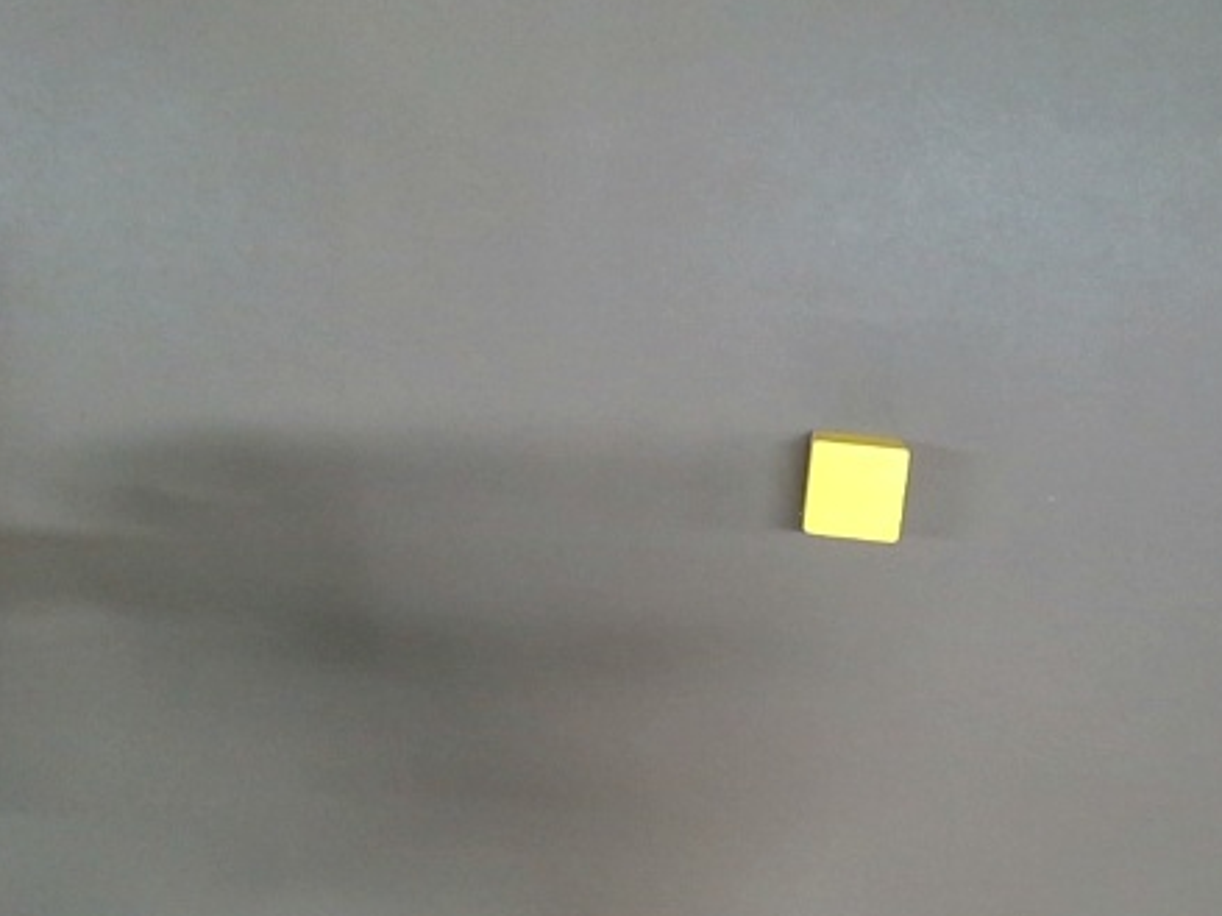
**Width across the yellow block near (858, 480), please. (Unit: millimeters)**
Roughly 49 mm.

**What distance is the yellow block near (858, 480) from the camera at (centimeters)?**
Somewhere near 54.9 cm.

